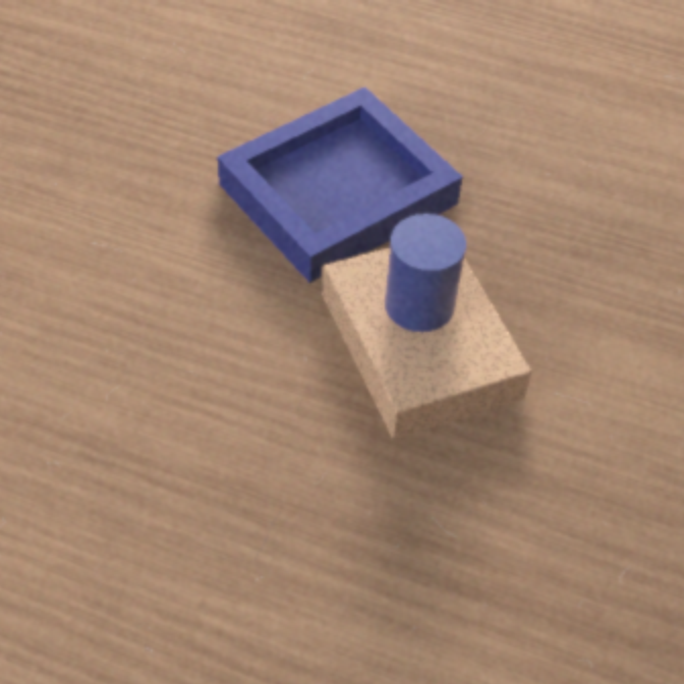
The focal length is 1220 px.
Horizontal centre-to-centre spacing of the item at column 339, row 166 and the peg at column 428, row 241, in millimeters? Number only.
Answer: 83
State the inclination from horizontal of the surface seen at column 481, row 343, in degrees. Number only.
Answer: 0
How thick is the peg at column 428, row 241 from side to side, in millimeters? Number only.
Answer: 28
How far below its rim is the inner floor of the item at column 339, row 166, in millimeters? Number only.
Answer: 8
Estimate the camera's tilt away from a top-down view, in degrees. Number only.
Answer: 38
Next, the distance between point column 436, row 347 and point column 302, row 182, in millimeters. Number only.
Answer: 110
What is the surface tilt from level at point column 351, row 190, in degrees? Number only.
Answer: 0
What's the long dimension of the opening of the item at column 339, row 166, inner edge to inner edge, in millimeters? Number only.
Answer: 62
